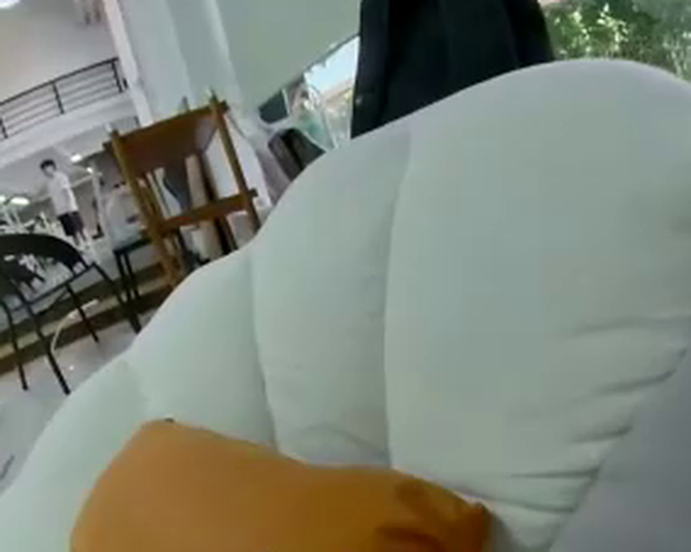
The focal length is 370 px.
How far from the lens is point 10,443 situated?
83.0 cm

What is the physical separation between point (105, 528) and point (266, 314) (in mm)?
268

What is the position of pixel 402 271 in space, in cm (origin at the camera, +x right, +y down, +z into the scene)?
(4.2, -0.4, 27.8)

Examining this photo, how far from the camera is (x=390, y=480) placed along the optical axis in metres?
0.18

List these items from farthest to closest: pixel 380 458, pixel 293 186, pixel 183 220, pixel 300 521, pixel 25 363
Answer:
pixel 25 363
pixel 183 220
pixel 293 186
pixel 380 458
pixel 300 521

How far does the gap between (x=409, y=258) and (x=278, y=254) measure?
18.3 cm

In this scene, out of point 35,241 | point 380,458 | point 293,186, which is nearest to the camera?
point 380,458

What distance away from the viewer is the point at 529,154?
212mm

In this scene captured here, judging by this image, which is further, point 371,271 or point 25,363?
point 25,363

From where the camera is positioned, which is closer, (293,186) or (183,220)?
(293,186)

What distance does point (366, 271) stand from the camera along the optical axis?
30.5 cm

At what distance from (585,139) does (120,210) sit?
2925mm

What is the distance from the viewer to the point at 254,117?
144.5cm

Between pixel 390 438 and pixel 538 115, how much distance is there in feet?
0.82

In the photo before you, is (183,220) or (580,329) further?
(183,220)

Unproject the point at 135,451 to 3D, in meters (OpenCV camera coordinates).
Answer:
(-0.198, 0.156, 0.283)

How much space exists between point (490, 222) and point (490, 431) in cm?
12.2

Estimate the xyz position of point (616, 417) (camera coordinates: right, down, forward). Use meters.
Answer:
(0.121, 0.054, 0.136)

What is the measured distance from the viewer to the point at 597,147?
17.8 centimetres

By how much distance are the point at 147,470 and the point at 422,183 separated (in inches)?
12.49

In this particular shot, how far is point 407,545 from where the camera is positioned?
0.14 meters

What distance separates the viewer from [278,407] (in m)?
0.36

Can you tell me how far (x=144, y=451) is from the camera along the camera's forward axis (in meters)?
0.27
